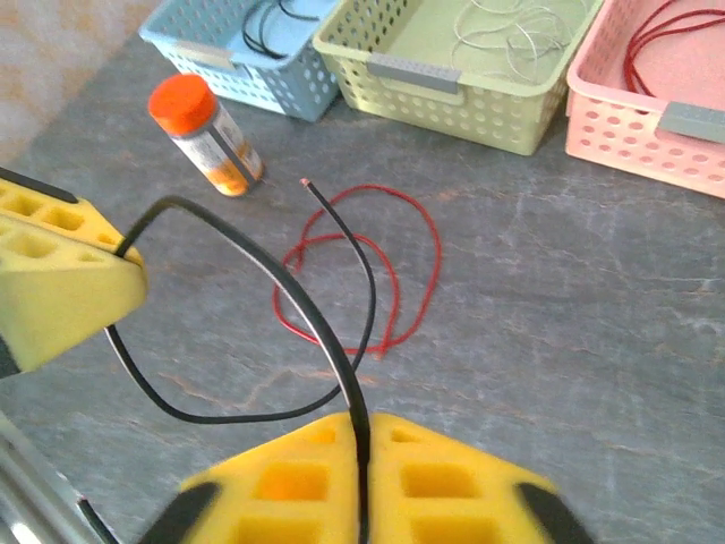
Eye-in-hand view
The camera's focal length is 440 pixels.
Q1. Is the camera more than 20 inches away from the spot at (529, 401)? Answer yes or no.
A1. no

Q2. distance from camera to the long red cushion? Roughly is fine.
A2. I can't answer that: there isn't a long red cushion in the photo.

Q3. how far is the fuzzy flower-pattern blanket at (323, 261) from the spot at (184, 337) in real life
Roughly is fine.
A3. I don't see any fuzzy flower-pattern blanket in this image.

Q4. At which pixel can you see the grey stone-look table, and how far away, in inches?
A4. (589, 283), 12 inches

